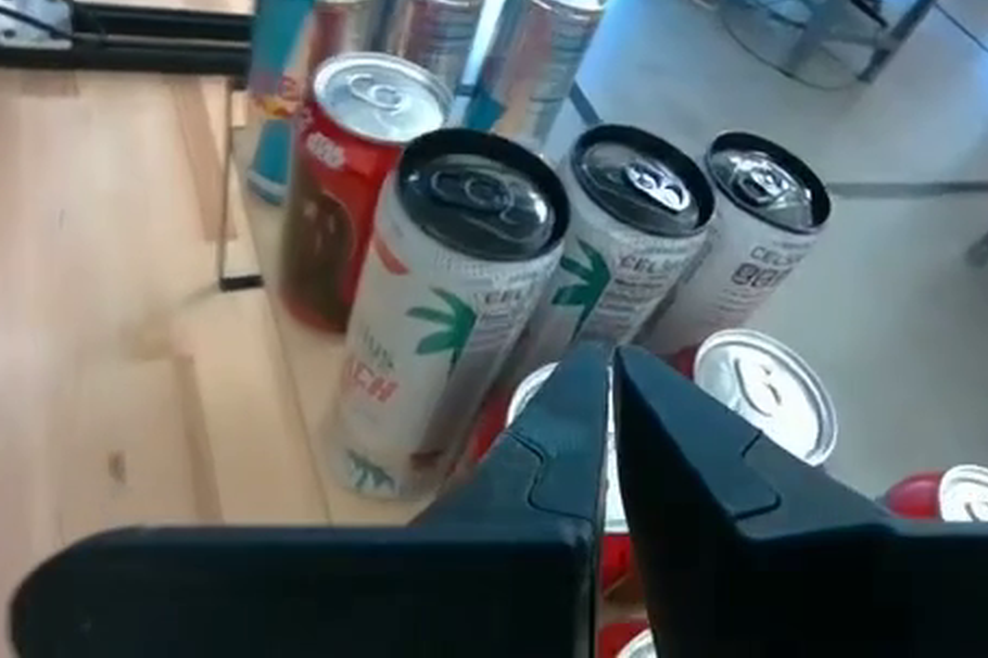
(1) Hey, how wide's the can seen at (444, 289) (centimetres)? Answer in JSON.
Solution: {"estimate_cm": 5.3}
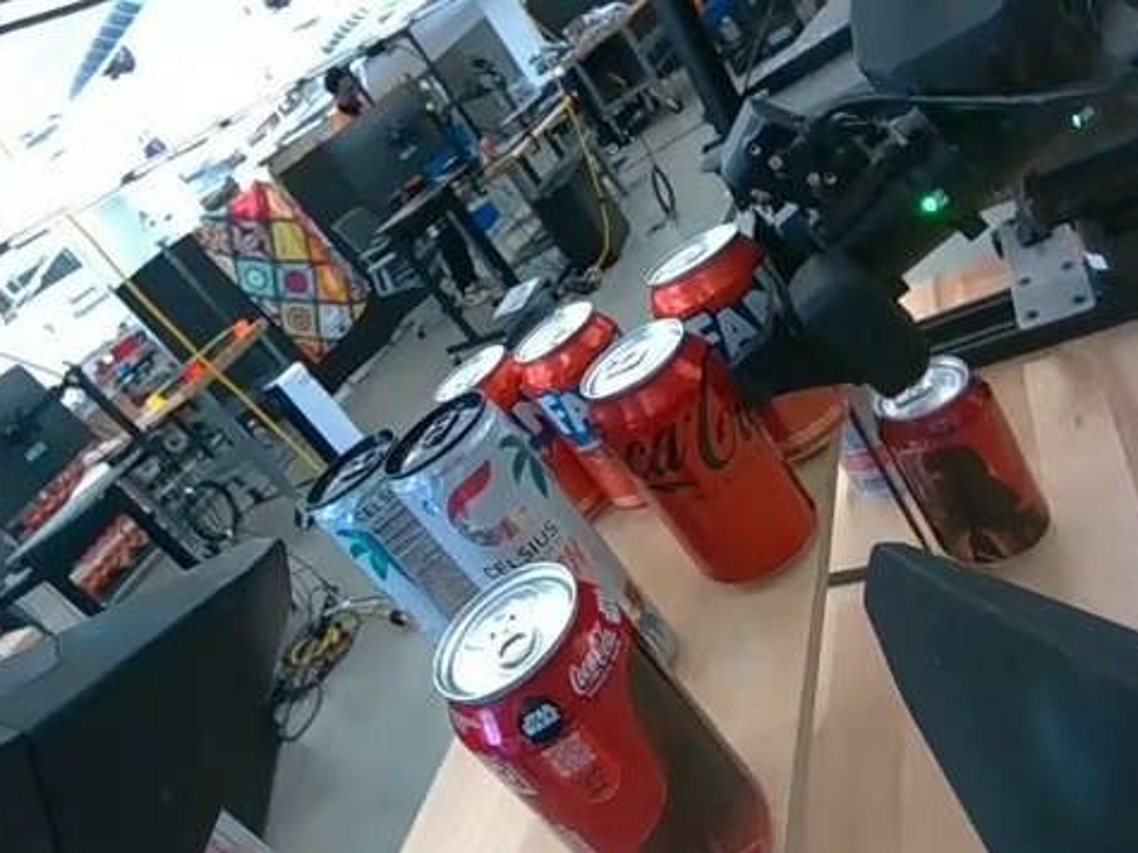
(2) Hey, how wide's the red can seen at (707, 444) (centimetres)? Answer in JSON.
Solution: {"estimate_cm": 5.8}
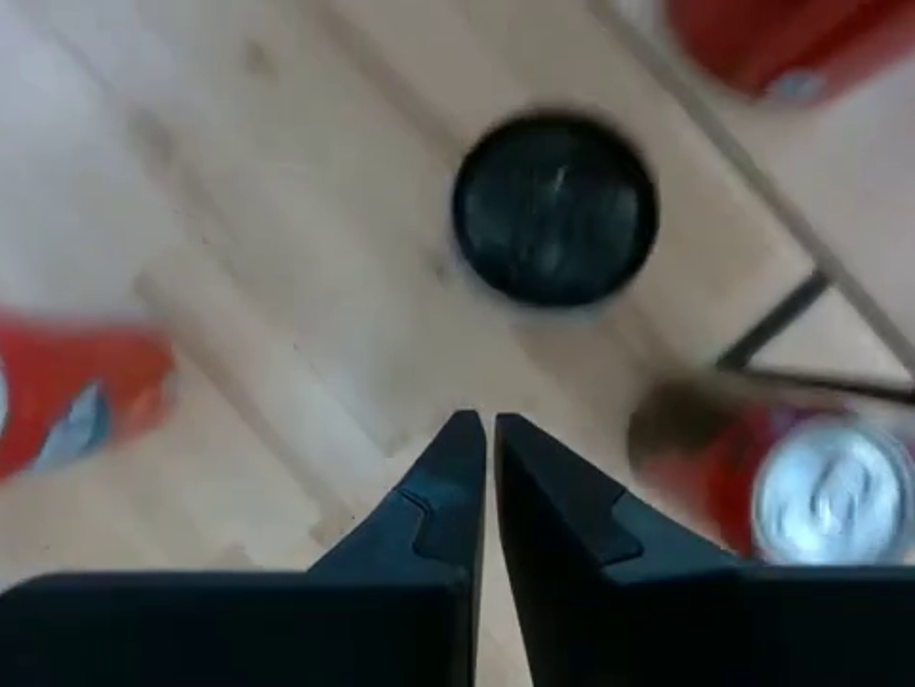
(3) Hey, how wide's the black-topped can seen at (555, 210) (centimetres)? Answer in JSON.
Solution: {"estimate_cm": 5.4}
